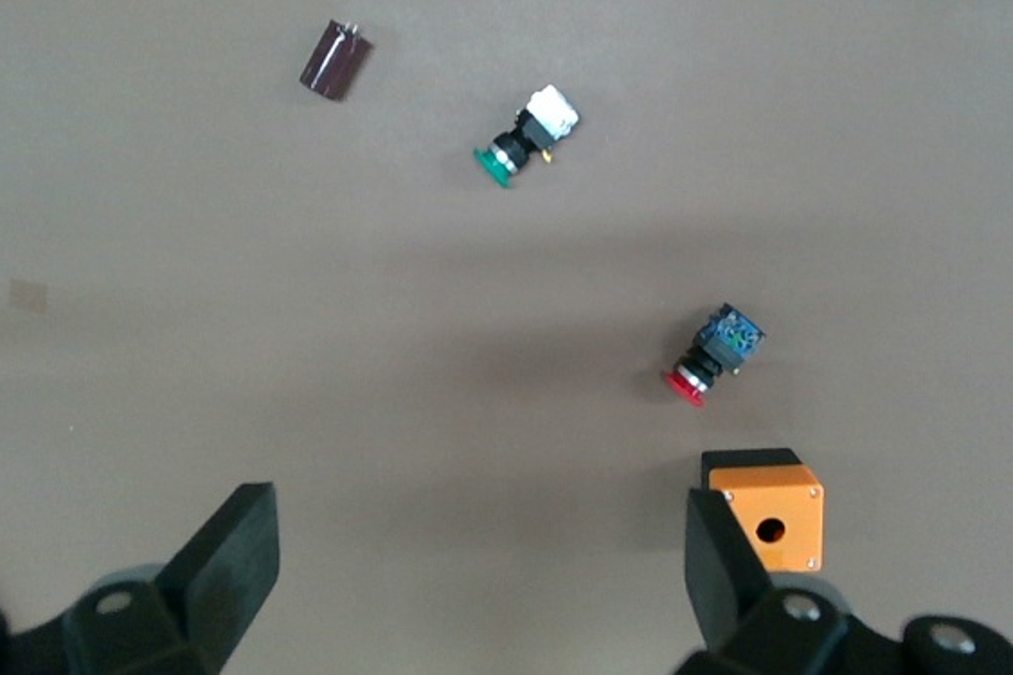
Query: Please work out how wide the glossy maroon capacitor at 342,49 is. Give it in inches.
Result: 1.3in
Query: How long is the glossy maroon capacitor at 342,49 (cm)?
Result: 5.4cm
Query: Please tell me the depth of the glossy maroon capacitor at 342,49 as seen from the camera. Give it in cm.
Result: 49.9cm
